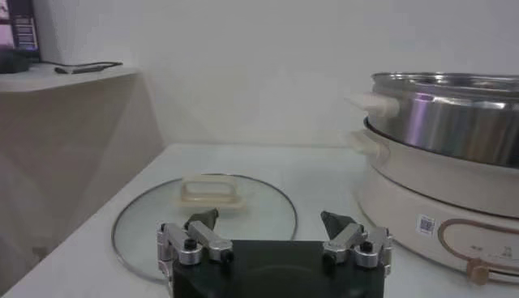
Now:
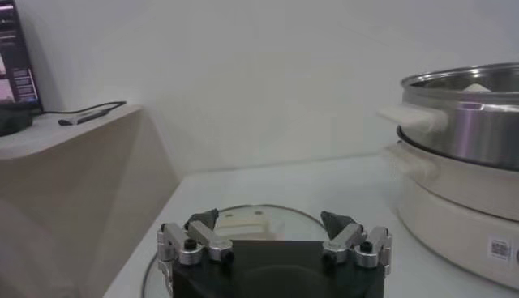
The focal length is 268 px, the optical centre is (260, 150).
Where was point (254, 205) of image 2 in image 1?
[227, 174]
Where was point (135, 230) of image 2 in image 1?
[117, 190]
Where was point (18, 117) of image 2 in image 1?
[17, 58]
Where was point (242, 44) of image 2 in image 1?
[240, 25]
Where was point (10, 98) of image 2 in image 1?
[11, 44]
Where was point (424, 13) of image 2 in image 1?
[414, 20]
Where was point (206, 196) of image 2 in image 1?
[187, 162]
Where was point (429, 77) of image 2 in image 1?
[400, 76]
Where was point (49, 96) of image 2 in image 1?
[48, 48]
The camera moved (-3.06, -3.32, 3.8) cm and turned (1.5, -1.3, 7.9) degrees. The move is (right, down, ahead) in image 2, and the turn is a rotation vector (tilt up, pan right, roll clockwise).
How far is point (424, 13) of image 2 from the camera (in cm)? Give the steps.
Match in image 1: (414, 20)
Lens distortion: small
With the camera's turn undone = (414, 20) rotated by (-1.5, 1.3, -7.9) degrees = (401, 7)
Disparity in x = 401 - 424 = -23 px
Pixels from centre = 401 - 260 = 141 px
Depth = (focal length * move right - pixels from centre * move ahead) / disparity = (268 * (-3.06) - 141 * 3.8) / (-23) = (-820.08 - 535.8) / (-23) = -1355.88 / (-23) = 59.0 cm
